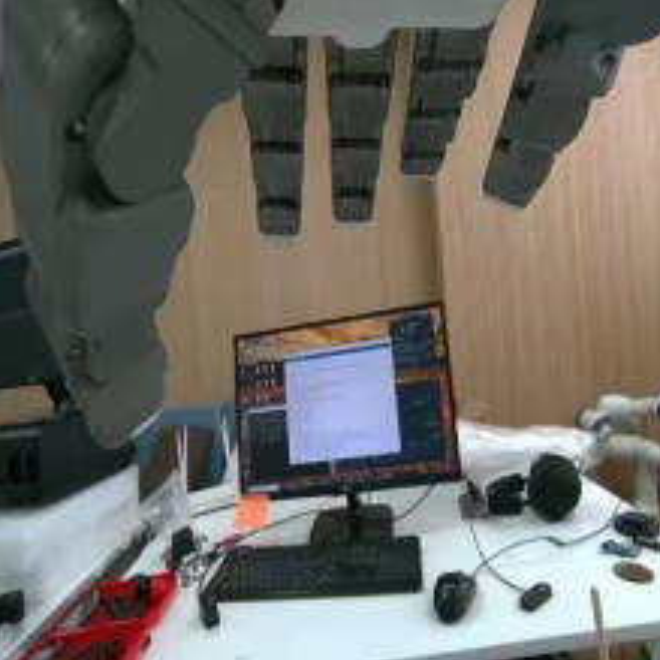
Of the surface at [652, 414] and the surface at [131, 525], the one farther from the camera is the surface at [652, 414].
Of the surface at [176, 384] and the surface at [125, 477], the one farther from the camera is the surface at [176, 384].
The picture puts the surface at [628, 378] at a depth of 8 feet.
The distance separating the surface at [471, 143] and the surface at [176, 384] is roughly 7 feet.
